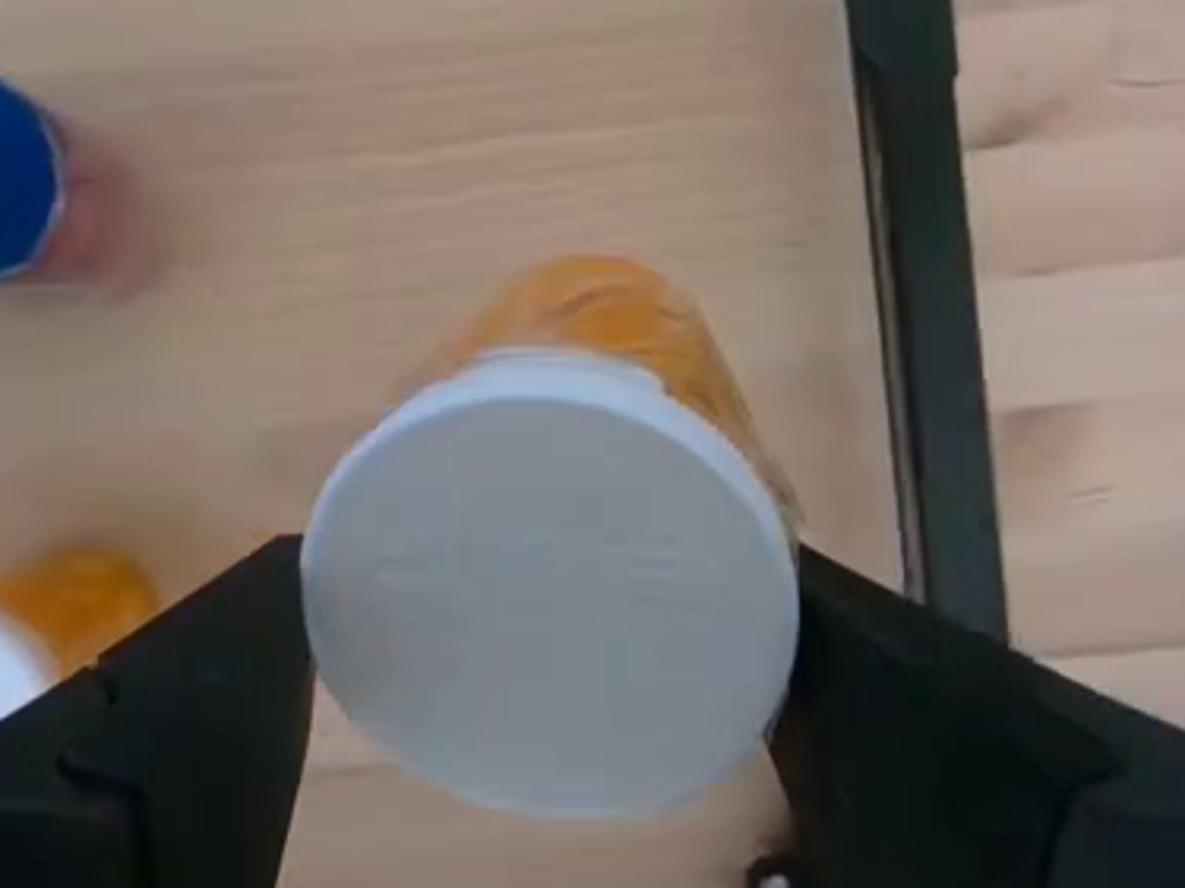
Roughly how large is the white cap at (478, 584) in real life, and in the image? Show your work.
Physical span ≈ 4.1 cm
Edge pixels: (304, 584), (794, 584)
Span in the image = 794 - 304 = 490 px
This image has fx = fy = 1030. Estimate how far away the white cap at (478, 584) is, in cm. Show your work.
Depth = focal length * physical span / span in the image = 1030 * 4.1 / 490 = 8.6 cm
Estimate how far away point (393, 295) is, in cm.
23.0
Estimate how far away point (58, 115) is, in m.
0.231
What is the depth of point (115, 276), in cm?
23.0
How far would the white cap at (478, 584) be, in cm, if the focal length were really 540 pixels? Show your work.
Depth = focal length * physical span / span in the image = 540 * 4.1 / 490 = 4.5 cm
